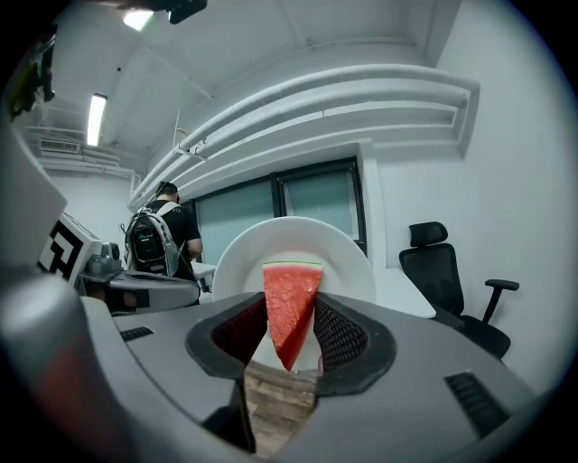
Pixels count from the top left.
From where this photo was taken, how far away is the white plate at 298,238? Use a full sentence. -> The z-distance from the camera to the white plate at 298,238 is 12.6 centimeters.
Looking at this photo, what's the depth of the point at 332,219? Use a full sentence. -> Looking through the camera, the point at 332,219 is about 138.7 centimeters away.
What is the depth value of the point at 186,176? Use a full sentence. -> The point at 186,176 sits 163.3 centimeters from the camera.
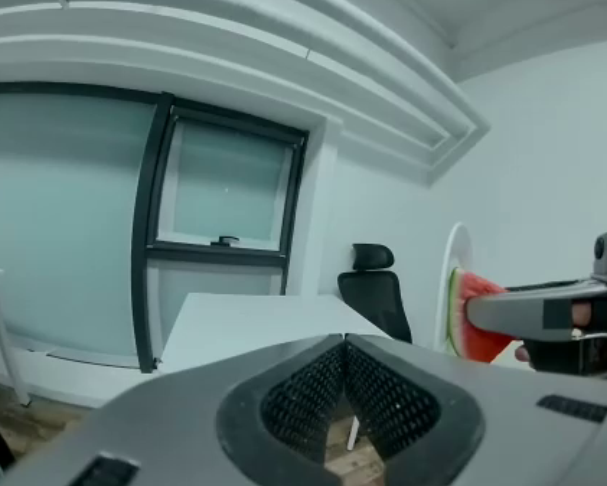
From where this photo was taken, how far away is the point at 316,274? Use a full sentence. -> The z-distance from the camera to the point at 316,274 is 123.6 centimeters.
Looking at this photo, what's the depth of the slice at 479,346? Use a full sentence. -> Looking through the camera, the slice at 479,346 is about 13.1 centimeters away.
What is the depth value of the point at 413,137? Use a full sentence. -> The point at 413,137 sits 145.8 centimeters from the camera.
